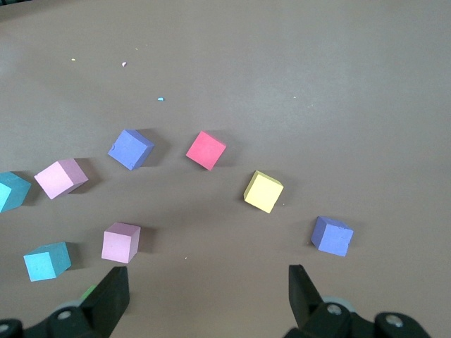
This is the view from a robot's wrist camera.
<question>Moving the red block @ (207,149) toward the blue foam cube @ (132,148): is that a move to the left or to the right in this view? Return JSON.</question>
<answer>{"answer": "left"}</answer>
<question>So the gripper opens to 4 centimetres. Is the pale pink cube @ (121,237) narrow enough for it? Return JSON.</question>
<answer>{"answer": false}</answer>
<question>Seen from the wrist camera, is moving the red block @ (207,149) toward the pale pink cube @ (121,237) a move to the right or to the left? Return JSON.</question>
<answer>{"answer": "left"}</answer>
